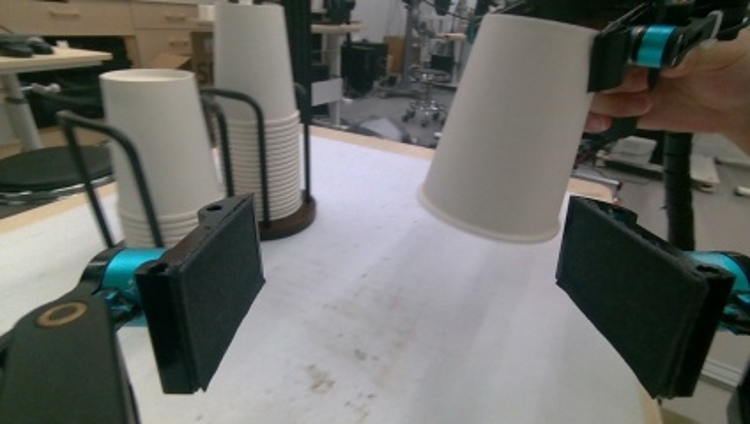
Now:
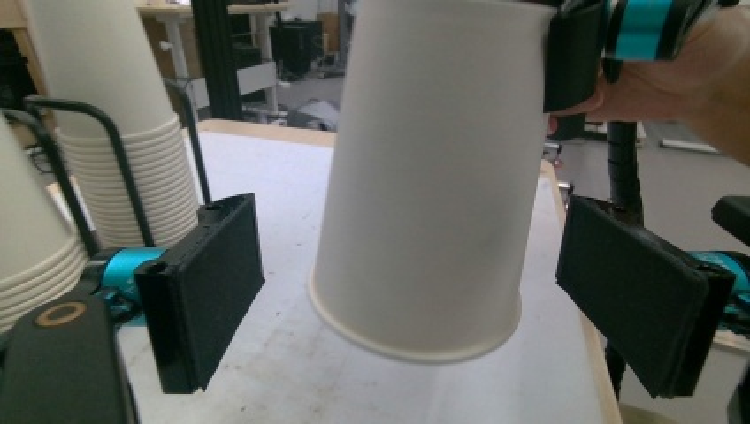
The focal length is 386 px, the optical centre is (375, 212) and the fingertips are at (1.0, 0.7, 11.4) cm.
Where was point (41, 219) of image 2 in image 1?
[207, 174]
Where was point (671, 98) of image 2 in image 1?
[714, 114]
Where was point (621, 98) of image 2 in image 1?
[671, 110]
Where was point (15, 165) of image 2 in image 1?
[201, 132]
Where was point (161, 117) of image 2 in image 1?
[289, 110]
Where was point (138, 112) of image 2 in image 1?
[276, 103]
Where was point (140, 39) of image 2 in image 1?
[284, 45]
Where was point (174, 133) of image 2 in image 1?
[295, 124]
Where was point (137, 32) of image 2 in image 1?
[282, 42]
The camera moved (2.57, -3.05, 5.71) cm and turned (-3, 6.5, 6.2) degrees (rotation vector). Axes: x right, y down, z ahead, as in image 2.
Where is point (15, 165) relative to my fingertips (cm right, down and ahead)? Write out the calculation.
In image 1: (201, 132)
Lens distortion: small
Corrected for the turn = (201, 132) rotated by (3, -6.5, -6.2) degrees = (133, 128)
Parallax in x = 133 − 15 = 118 px
Pixels from centre = 133 − 375 = -242 px
Depth = (focal length × move right − pixels from centre × move ahead) / parallax = (386 × 2.57 − (-242) × 5.71) / 118 = (992.02 − (-1381.82)) / 118 = 2373.84 / 118 = 20.1 cm
Right of the camera ≈ -19.0 cm
Down from the camera ≈ -2.5 cm
Offset = (right, down, depth) − fingertips = (-19.0, -2.5, 20.1) − (1.0, 0.7, 11.4) = (-20.0, -3.2, 8.7) cm
Would the fingertips close on that exact spot? no
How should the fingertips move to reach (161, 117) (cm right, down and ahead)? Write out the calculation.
In image 1: (289, 110)
Lens distortion: small
Corrected for the turn = (289, 110) rotated by (3, -6.5, -6.2) degrees = (228, 97)
Parallax in x = 228 − 161 = 67 px
Pixels from centre = 228 − 375 = -147 px
Depth = (focal length × move right − pixels from centre × move ahead) / parallax = (386 × 2.57 − (-147) × 5.71) / 67 = (992.02 − (-839.37)) / 67 = 1831.39 / 67 = 27.3 cm
Right of the camera ≈ -15.3 cm
Down from the camera ≈ -6.8 cm
Offset = (right, down, depth) − fingertips = (-15.3, -6.8, 27.3) − (1.0, 0.7, 11.4) = (-16.3, -7.5, 15.9) cm
Would the fingertips close on that exact spot? no
